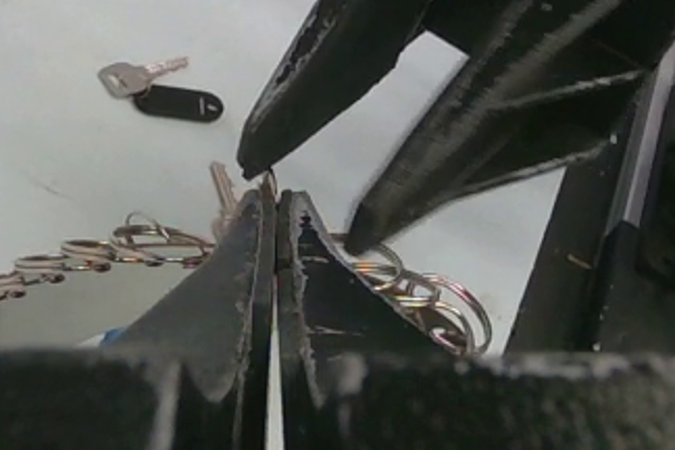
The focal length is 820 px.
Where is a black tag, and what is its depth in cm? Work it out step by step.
Pixel: (163, 101)
Edge pixels: (132, 96), (220, 109)
Span in the image = √((220 − 132)² + (109 − 96)²) = 89 px
Actual span ≈ 4.7 cm
Distance = focal length × actual span / span in the image = 820 × 4.7 / 89 = 43.3 cm
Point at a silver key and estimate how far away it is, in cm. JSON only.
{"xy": [126, 80], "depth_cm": 43.2}
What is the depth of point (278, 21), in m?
0.508
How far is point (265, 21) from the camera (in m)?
0.504
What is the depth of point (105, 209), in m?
0.378
